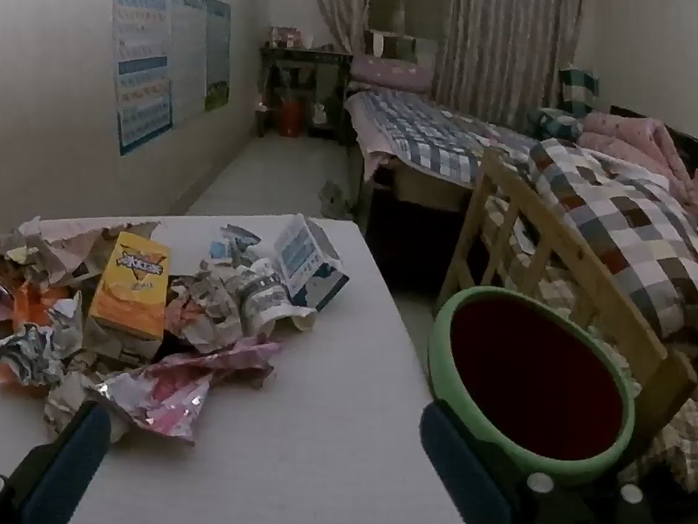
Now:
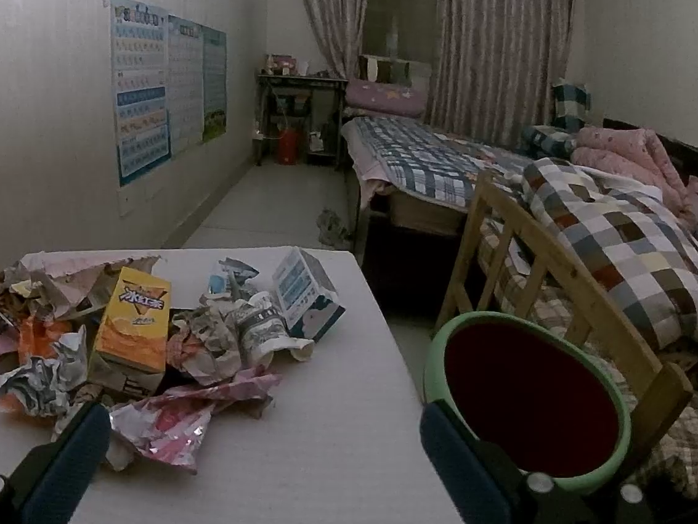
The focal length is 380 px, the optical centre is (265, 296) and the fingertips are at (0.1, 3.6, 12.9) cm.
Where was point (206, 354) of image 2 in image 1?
[206, 321]
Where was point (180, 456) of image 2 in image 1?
[177, 427]
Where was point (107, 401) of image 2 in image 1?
[102, 369]
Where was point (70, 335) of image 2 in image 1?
[65, 301]
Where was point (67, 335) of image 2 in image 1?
[62, 301]
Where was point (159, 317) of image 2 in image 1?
[158, 283]
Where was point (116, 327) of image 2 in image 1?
[113, 292]
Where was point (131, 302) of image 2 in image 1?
[129, 267]
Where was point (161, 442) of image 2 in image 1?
[158, 412]
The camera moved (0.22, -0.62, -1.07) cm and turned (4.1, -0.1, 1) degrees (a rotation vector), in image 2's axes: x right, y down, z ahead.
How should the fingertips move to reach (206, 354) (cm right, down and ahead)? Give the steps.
In image 1: (206, 321)
Lens distortion: small
Without the rotation = (206, 321) rotated by (-4.1, 0.1, -1) degrees = (207, 350)
Disparity in y = 350 - 354 = -4 px, too small to triangulate
Depth by eye ≈ 29.0 cm
Right of the camera = (x - centre x) × depth / focal length = (206 - 265) × 29.0 / 380 = -4.5 cm
Down from the camera = (y - centre y) × depth / focal length = (354 - 296) × 29.0 / 380 = 4.4 cm
From the fingertips = (right, down, depth) - fingertips = (-4.5, 4.4, 29.0) - (0.1, 3.6, 12.9) = (-4.6, 0.8, 16.1) cm
Between the fingers? no
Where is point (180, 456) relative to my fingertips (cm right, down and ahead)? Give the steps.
In image 1: (177, 427)
Lens distortion: too large to triangulate
Depth by eye ≈ 24.0 cm
Right of the camera ≈ -5.8 cm
Down from the camera ≈ 11.0 cm
From the fingertips = (right, down, depth) - fingertips = (-5.8, 11.0, 24.0) - (0.1, 3.6, 12.9) = (-5.9, 7.4, 11.1) cm
Between the fingers? no
